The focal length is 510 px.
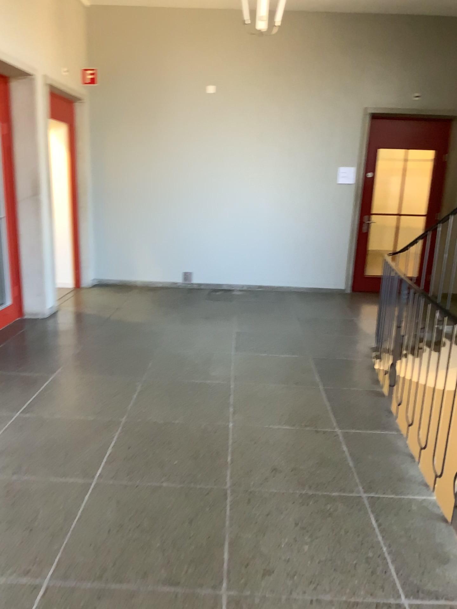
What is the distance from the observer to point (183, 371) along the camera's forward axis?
158 inches

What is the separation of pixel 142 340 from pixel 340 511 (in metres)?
2.71

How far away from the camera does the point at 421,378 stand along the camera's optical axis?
3145mm

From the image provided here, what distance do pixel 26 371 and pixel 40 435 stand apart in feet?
3.37

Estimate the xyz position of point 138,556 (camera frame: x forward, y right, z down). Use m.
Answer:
(2.07, -0.37, 1.06)

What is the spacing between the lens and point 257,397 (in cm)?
360

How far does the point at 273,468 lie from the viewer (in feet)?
8.97

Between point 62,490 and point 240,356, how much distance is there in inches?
84.3

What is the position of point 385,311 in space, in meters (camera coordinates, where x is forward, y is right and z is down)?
(3.54, 1.11, 0.10)

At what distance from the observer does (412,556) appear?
2133mm

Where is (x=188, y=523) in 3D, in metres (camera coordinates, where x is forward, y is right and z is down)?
(2.28, -0.18, 1.02)

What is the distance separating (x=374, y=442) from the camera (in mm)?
3031

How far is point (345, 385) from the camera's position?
385cm

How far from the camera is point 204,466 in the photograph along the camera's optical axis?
107 inches

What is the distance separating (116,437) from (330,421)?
4.45 feet

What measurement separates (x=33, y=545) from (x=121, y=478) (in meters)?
0.56

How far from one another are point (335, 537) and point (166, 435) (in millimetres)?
1185

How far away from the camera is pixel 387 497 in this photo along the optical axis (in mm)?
2521
